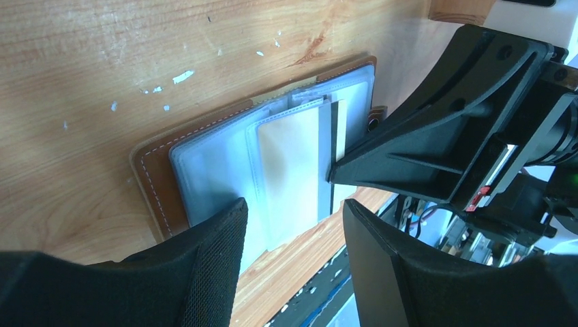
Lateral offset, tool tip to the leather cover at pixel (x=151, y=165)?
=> Left: 55 mm.
